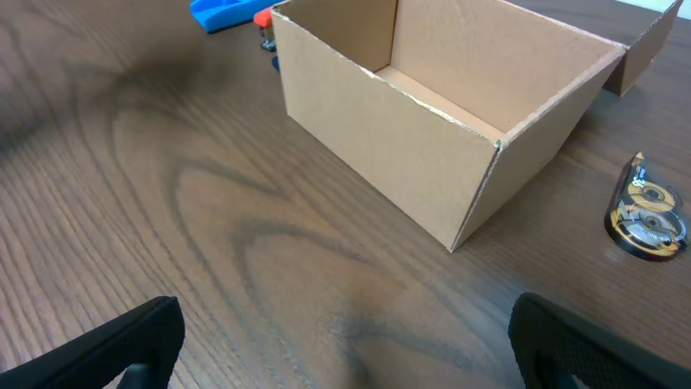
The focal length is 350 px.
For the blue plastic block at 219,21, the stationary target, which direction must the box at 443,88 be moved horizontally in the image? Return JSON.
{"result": "left"}
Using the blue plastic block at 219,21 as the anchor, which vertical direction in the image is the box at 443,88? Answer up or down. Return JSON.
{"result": "down"}
